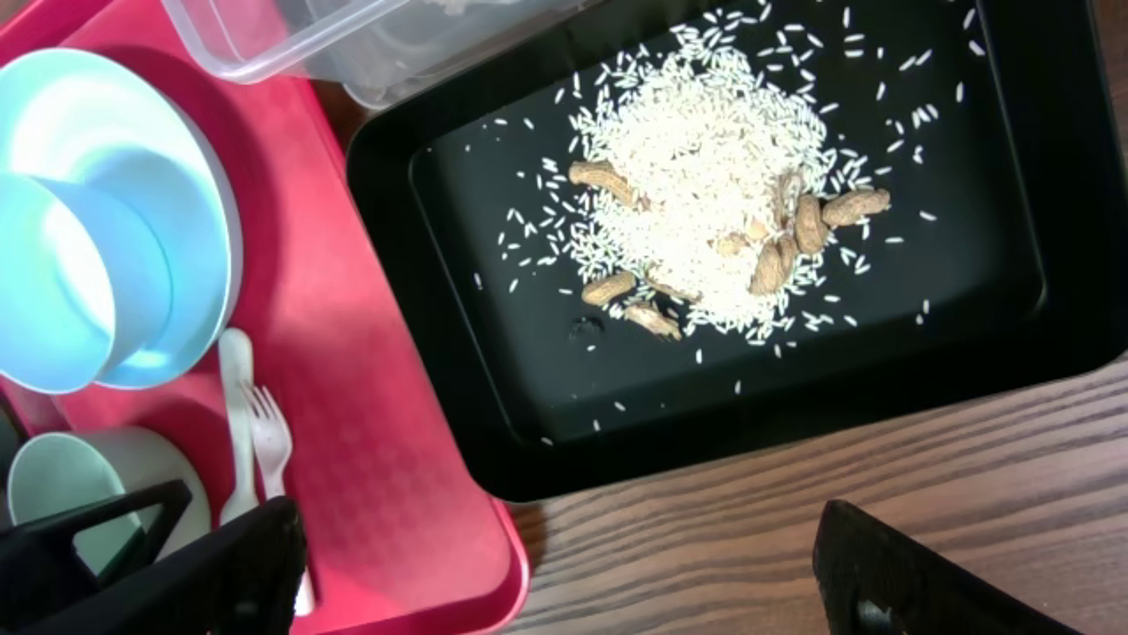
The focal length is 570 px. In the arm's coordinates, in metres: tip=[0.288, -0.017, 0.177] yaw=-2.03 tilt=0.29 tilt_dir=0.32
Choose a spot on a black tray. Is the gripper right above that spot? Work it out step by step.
Black tray: at (1012, 263)
Spot straight below the gripper: (639, 308)
Error right in the picture ≈ 0.150 m
Error up in the picture ≈ 0.026 m
Picture right, in the arm's axes = (cos(yaw), sin(yaw)) = (cos(-2.03), sin(-2.03)) = (-0.443, -0.896)
Picture up, in the arm's axes = (-sin(yaw), cos(yaw)) = (0.896, -0.443)
Move = error right × picture right + error up × picture up = 0.150 × (-0.443, -0.896) + 0.026 × (0.896, -0.443) = (-0.043, -0.146) m
Goal = tip + move = (0.288, -0.017) + (-0.043, -0.146) = (0.245, -0.163) m
Length of the move = √((-0.043)² + (-0.146)²) = 0.152 m
Lined up (within 0.02 m)? 0.152 ≥ 0.02, so no
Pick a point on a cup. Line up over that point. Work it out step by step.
Cup: at (83, 281)
Spot straight below the gripper: (639, 308)
Error right in the picture ≈ -0.337 m
Error up in the picture ≈ -0.003 m
Picture right, in the arm's axes = (cos(yaw), sin(yaw)) = (cos(-2.03), sin(-2.03)) = (-0.443, -0.896)
Picture up, in the arm's axes = (-sin(yaw), cos(yaw)) = (0.896, -0.443)
Move = error right × picture right + error up × picture up = -0.337 × (-0.443, -0.896) + (-0.003) × (0.896, -0.443) = (0.147, 0.303) m
Goal = tip + move = (0.288, -0.017) + (0.147, 0.303) = (0.435, 0.286) m
Length of the move = √(0.147² + 0.303²) = 0.337 m
Already lined up (within 0.02 m)? 0.337 ≥ 0.02, so no
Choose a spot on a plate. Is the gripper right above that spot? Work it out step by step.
Plate: at (96, 131)
Spot straight below the gripper: (639, 308)
Error right in the picture ≈ -0.305 m
Error up in the picture ≈ 0.084 m
Picture right, in the arm's axes = (cos(yaw), sin(yaw)) = (cos(-2.03), sin(-2.03)) = (-0.443, -0.896)
Picture up, in the arm's axes = (-sin(yaw), cos(yaw)) = (0.896, -0.443)
Move = error right × picture right + error up × picture up = -0.305 × (-0.443, -0.896) + 0.084 × (0.896, -0.443) = (0.210, 0.236) m
Goal = tip + move = (0.288, -0.017) + (0.210, 0.236) = (0.498, 0.219) m
Length of the move = √(0.210² + 0.236²) = 0.316 m
Lined up (within 0.02 m)? 0.316 ≥ 0.02, so no
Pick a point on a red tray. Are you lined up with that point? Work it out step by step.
Red tray: at (416, 554)
Spot straight below the gripper: (639, 308)
Error right in the picture ≈ -0.125 m
Error up in the picture ≈ -0.156 m
Picture right, in the arm's axes = (cos(yaw), sin(yaw)) = (cos(-2.03), sin(-2.03)) = (-0.443, -0.896)
Picture up, in the arm's axes = (-sin(yaw), cos(yaw)) = (0.896, -0.443)
Move = error right × picture right + error up × picture up = -0.125 × (-0.443, -0.896) + (-0.156) × (0.896, -0.443) = (-0.084, 0.181) m
Goal = tip + move = (0.288, -0.017) + (-0.084, 0.181) = (0.204, 0.164) m
Length of the move = √((-0.084)² + 0.181²) = 0.200 m
Lined up (within 0.02 m)? 0.200 ≥ 0.02, so no
